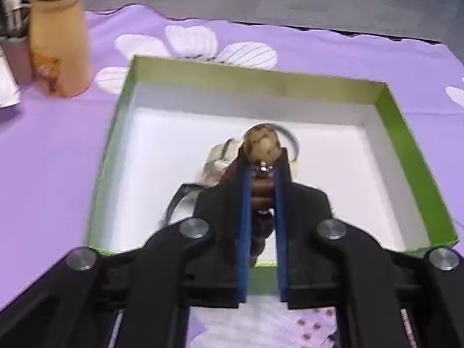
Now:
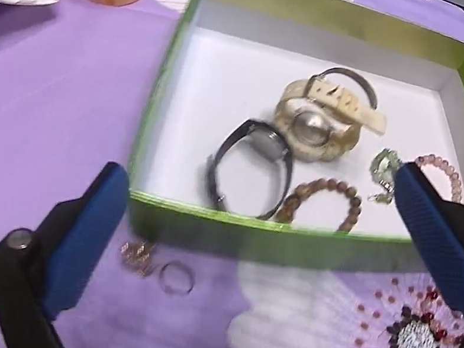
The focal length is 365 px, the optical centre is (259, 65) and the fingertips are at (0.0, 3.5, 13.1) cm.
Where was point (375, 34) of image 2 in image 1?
[294, 89]
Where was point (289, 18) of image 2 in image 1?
[215, 88]
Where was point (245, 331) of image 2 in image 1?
out of view
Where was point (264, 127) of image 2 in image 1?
[197, 187]
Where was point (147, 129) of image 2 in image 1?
[100, 202]
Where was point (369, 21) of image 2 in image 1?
[286, 79]
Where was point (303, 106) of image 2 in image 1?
[227, 165]
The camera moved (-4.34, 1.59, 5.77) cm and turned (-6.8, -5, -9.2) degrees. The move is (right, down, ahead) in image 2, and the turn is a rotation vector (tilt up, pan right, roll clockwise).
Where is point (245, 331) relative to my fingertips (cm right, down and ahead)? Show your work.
Match in image 1: out of view, so can't triangulate
Depth ~ 17.2 cm
Right of the camera ~ -0.8 cm
Down from the camera ~ 15.7 cm
Offset = (right, down, depth) - fingertips = (-0.8, 15.7, 17.2) - (0.0, 3.5, 13.1) = (-0.8, 12.2, 4.1) cm
Would closing now pinch that exact spot? no
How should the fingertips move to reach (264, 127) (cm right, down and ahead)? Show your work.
Match in image 1: (197, 187)
Lens distortion: too large to triangulate
Depth ~ 24.3 cm
Right of the camera = (x - centre x) * depth / focal length = (264 - 259) * 24.3 / 365 = 0.3 cm
Down from the camera = (y - centre y) * depth / focal length = (127 - 65) * 24.3 / 365 = 4.1 cm
Offset = (right, down, depth) - fingertips = (0.3, 4.1, 24.3) - (0.0, 3.5, 13.1) = (0.3, 0.6, 11.2) cm
Would closing now pinch that exact spot? no
